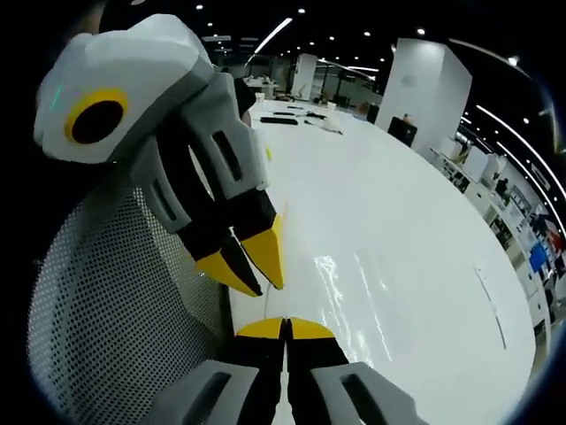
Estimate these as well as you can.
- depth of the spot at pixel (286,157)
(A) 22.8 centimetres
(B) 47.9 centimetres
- B
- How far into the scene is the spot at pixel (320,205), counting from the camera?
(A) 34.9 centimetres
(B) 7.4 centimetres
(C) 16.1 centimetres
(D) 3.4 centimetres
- A
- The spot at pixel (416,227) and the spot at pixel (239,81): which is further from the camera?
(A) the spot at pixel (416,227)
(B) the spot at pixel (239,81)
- A
